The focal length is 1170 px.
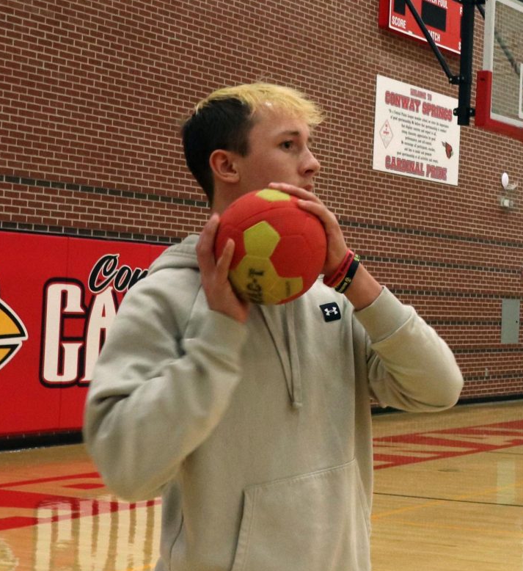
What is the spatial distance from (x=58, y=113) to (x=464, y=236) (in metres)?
7.38

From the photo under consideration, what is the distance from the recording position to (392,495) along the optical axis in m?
8.31

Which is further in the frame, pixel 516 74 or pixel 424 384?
pixel 516 74

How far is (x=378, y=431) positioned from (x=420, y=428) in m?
0.72

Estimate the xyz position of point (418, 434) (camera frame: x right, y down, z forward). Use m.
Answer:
(1.66, 1.58, 12.31)

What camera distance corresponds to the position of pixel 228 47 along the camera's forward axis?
11981mm

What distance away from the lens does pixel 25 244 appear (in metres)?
9.95

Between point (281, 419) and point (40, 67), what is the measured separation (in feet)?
28.8

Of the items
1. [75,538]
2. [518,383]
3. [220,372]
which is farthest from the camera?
[518,383]

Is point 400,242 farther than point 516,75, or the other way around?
point 400,242

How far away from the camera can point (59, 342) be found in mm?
10314

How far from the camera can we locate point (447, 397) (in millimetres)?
1929

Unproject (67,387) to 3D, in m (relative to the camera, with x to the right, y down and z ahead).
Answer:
(-1.73, 0.92, 10.44)

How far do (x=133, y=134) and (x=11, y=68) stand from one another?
1.49 m

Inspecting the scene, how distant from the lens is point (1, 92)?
9767 millimetres

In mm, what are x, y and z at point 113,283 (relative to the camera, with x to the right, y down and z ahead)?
(-1366, -16, 10789)

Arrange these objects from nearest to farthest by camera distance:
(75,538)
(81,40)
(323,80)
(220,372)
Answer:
(220,372) → (75,538) → (81,40) → (323,80)

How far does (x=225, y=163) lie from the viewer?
1888mm

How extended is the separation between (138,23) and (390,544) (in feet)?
20.3

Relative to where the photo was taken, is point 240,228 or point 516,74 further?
point 516,74

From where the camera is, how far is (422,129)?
15.1m

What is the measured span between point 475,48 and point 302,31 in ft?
12.0

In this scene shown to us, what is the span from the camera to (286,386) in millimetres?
1802
